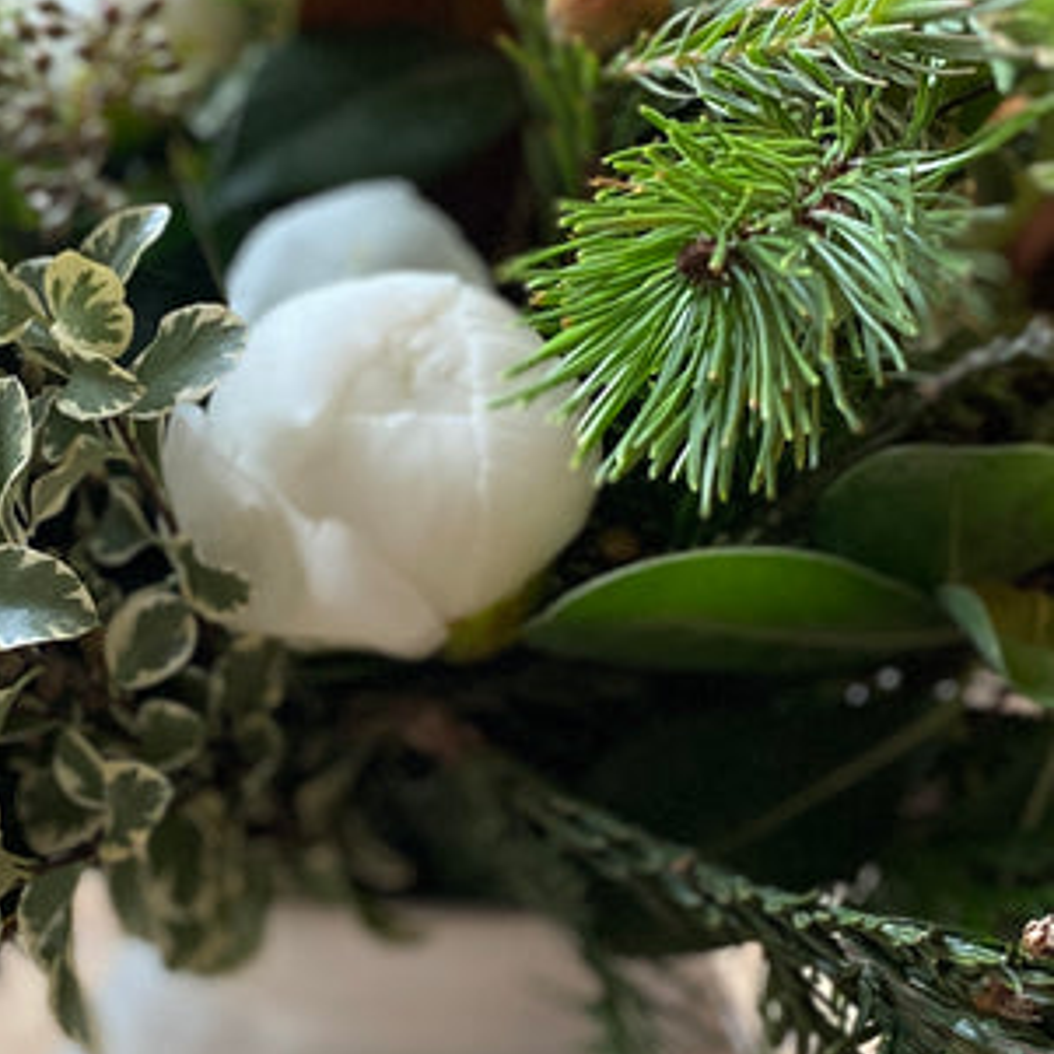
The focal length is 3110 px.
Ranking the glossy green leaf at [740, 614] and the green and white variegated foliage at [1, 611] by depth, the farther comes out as the glossy green leaf.
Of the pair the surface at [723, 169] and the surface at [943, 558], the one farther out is the surface at [943, 558].
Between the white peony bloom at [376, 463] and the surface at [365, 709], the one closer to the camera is the white peony bloom at [376, 463].
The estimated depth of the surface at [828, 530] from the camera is 557 mm.
